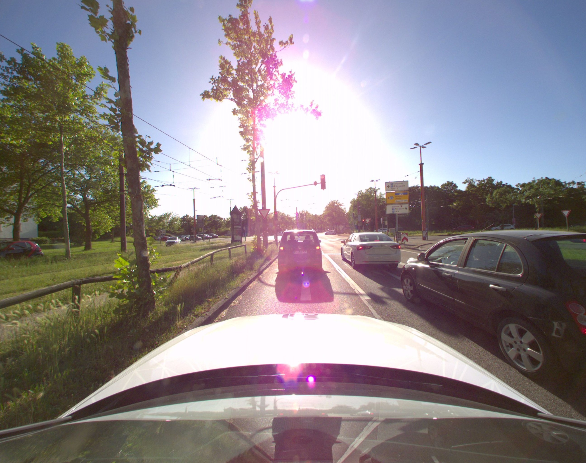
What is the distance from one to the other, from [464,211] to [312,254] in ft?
235

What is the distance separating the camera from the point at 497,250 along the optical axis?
2.86 meters

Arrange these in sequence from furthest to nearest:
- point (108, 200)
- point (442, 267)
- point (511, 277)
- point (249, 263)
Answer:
point (108, 200)
point (249, 263)
point (442, 267)
point (511, 277)

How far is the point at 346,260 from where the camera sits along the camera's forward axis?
37.9 ft

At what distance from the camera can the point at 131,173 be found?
3588 mm

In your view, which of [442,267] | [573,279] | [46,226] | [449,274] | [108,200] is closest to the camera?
[573,279]

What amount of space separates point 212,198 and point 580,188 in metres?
78.3

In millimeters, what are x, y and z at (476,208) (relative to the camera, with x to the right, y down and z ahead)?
(47302, -5633, 57915)

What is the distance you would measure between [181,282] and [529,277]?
5.62m

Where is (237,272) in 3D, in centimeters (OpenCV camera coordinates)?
(-197, 140, 727)

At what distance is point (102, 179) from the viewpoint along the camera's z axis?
21.3m

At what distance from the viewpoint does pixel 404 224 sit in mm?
69502

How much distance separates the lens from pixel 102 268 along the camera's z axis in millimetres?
9006

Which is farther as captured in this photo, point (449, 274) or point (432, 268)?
point (432, 268)

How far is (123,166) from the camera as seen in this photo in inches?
145

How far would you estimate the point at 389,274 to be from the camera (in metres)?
7.52

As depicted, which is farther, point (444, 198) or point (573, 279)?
point (444, 198)

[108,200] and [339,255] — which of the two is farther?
[108,200]

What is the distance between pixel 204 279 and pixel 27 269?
31.5ft

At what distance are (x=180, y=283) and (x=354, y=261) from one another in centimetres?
619

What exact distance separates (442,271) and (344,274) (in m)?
4.21

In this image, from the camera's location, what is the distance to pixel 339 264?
10019mm

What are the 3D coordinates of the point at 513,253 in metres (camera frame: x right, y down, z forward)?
(2.59, 0.28, 2.62)
